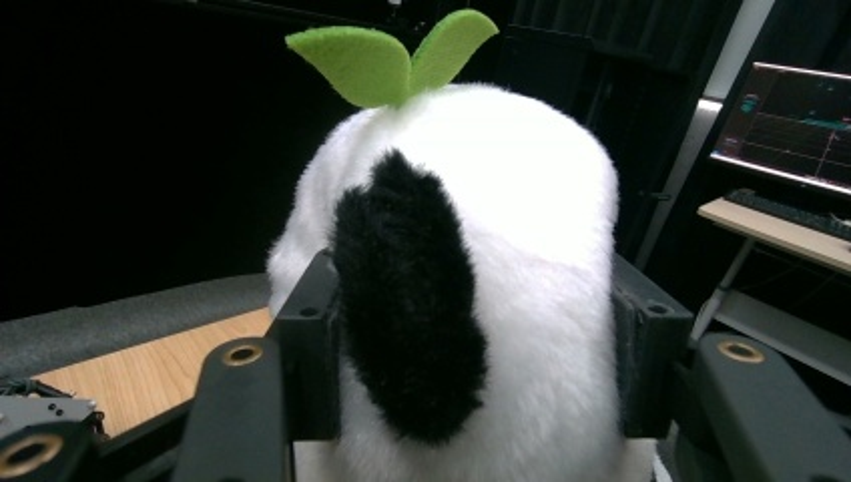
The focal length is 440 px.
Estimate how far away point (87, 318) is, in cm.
139.9
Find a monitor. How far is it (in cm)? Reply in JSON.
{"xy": [797, 125], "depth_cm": 140.8}
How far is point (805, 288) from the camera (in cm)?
157.6
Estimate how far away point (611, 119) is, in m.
1.87
